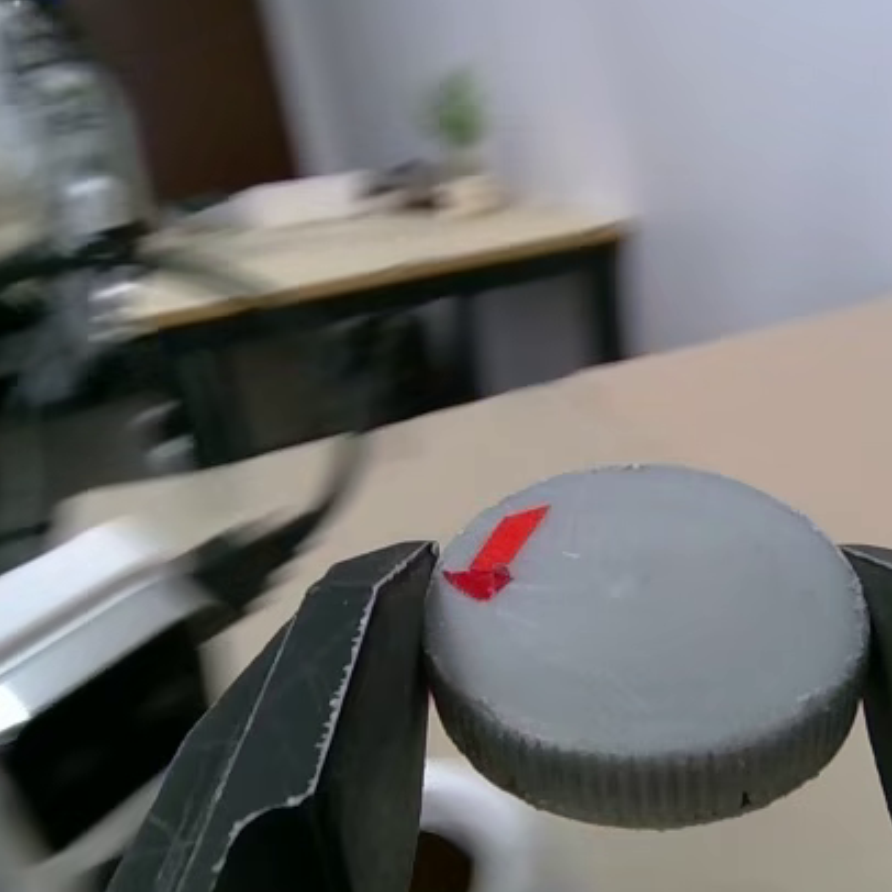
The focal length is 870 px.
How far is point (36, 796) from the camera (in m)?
0.136
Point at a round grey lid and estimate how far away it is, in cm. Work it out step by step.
Pixel: (647, 633)
Opposite edges: (427, 647), (866, 647)
Apparent size = 866 − 427 = 439 px
Real size ≈ 4.5 cm
Depth = focal length × real size / apparent size = 870 × 4.5 / 439 = 8.9 cm
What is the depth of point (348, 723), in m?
0.067
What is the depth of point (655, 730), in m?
0.079
